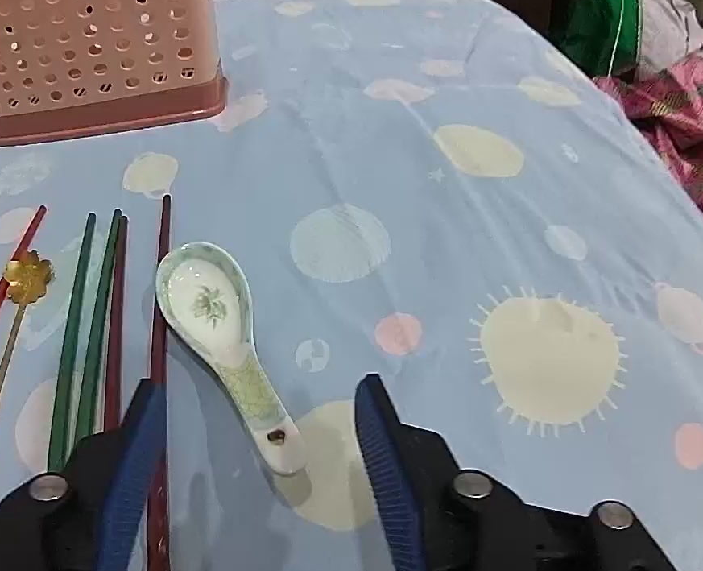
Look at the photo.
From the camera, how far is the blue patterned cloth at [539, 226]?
24 cm.

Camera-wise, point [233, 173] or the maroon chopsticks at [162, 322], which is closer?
Should be the maroon chopsticks at [162, 322].

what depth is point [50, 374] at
18 cm.

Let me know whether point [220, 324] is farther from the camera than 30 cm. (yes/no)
no

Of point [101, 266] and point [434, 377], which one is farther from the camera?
Probably point [101, 266].

